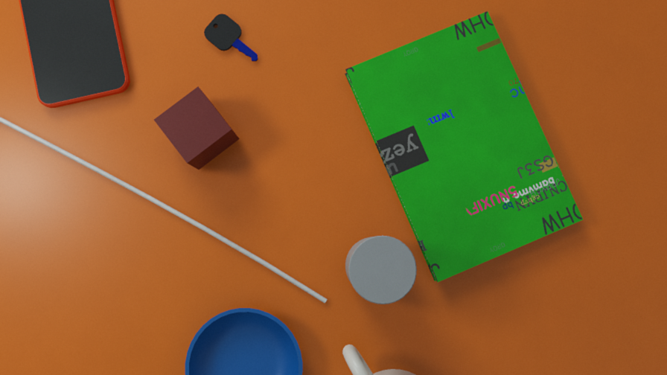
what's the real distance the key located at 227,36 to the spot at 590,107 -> about 0.311 meters
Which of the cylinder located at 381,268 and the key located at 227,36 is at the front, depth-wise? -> the cylinder
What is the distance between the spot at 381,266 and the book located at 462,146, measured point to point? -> about 0.135 meters
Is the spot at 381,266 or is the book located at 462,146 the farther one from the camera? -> the book located at 462,146
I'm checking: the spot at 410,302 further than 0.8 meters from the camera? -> nope
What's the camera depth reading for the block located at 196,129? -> about 0.458 meters
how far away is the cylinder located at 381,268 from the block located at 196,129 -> about 0.176 meters
